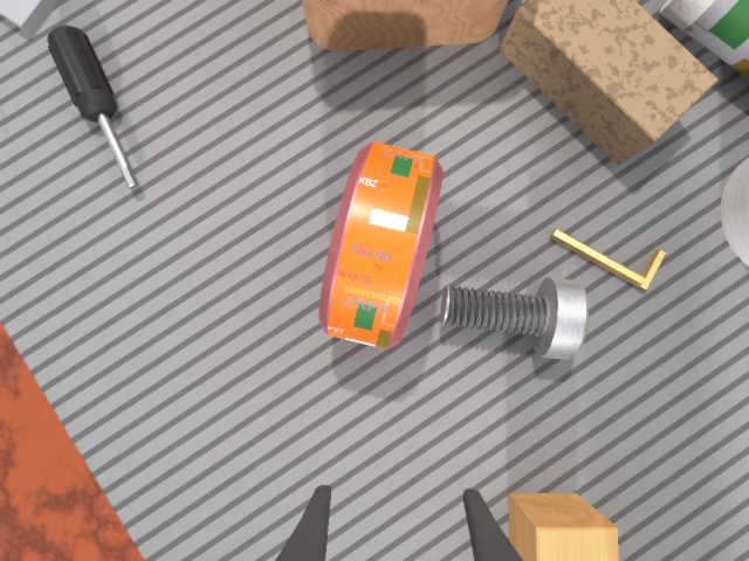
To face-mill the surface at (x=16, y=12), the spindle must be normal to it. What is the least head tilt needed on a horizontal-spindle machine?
around 90°
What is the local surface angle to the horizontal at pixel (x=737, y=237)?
around 90°
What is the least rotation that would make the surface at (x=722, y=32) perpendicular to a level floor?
around 8°
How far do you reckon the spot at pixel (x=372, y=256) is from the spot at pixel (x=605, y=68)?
around 6 inches
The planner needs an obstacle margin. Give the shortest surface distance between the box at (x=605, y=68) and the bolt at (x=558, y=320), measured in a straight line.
around 3 inches
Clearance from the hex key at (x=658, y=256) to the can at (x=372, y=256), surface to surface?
around 3 inches
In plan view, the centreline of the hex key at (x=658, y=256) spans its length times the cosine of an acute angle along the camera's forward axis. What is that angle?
around 64°
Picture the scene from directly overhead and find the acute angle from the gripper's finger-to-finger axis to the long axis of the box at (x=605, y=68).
around 44°
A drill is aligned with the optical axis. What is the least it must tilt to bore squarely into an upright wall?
around 85°
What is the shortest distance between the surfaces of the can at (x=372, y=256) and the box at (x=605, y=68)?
around 3 inches
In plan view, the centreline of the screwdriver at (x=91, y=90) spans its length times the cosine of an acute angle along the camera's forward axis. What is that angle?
around 30°
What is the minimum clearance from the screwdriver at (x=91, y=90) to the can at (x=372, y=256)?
around 4 inches
